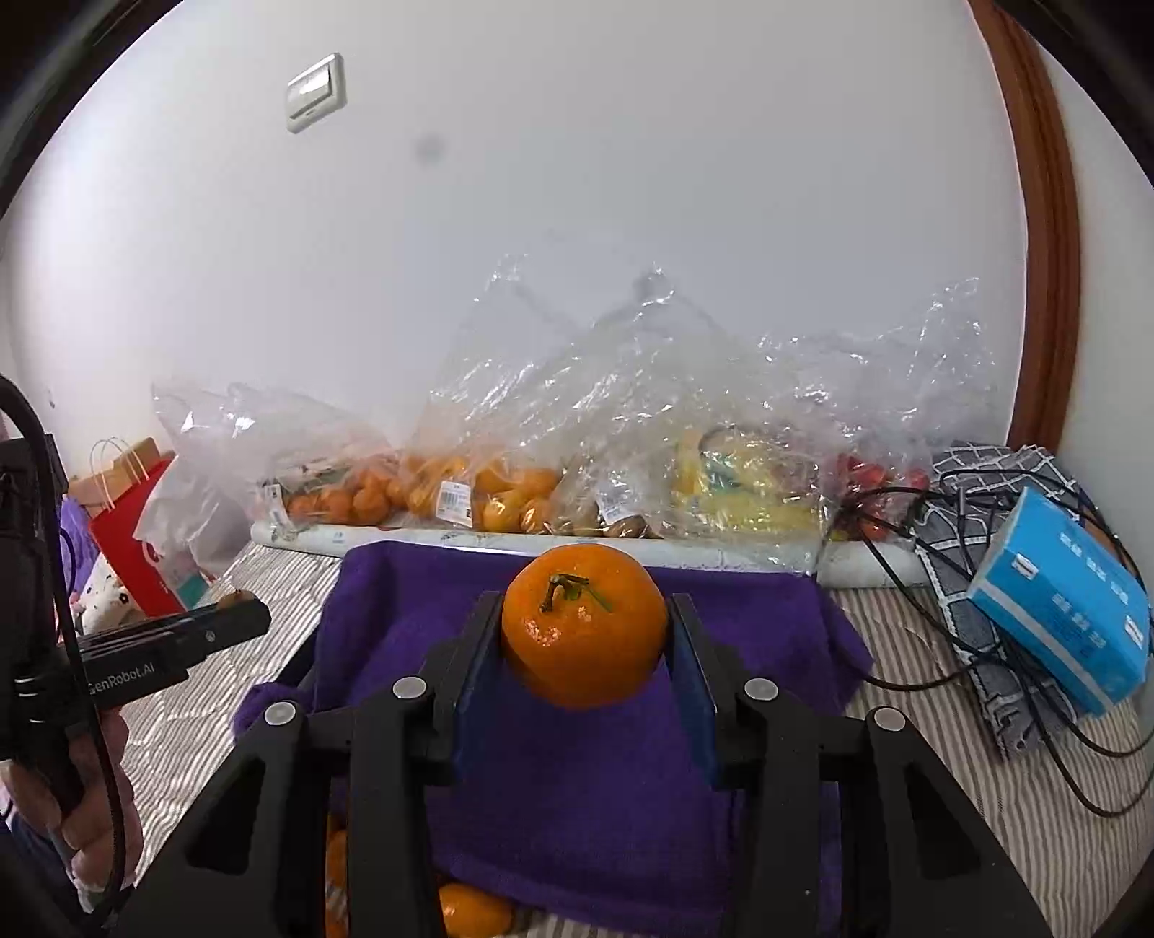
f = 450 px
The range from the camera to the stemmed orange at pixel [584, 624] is 9.5 centimetres.
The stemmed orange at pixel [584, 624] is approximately 3.9 centimetres in width.
